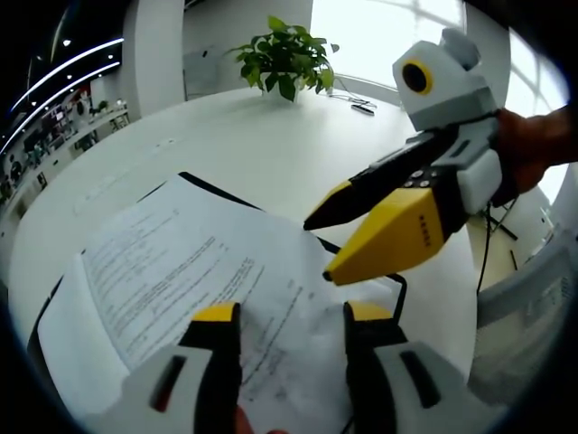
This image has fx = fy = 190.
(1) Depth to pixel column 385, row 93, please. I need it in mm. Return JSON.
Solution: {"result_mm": 1550}
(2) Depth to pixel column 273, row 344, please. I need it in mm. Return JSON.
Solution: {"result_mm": 101}
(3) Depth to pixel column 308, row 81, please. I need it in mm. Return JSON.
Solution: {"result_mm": 600}
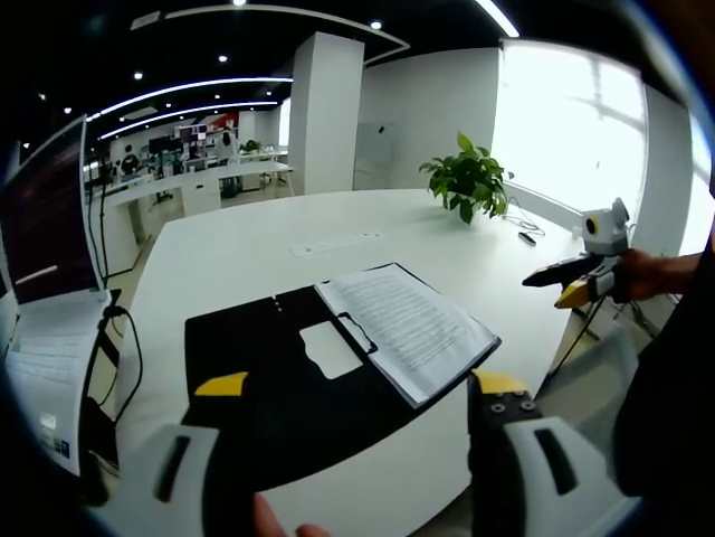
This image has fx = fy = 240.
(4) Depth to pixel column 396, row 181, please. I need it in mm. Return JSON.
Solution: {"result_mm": 3169}
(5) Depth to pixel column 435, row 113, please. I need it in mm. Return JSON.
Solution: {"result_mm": 2332}
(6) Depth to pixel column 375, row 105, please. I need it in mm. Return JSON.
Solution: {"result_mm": 2998}
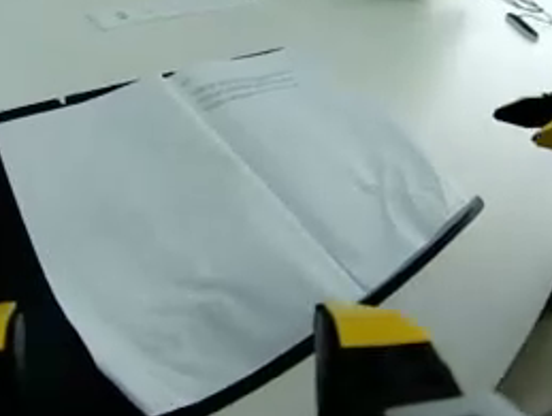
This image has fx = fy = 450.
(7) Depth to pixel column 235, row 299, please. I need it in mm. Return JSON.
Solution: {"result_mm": 296}
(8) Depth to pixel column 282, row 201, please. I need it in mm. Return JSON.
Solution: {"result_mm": 364}
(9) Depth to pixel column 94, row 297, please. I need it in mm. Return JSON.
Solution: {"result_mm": 271}
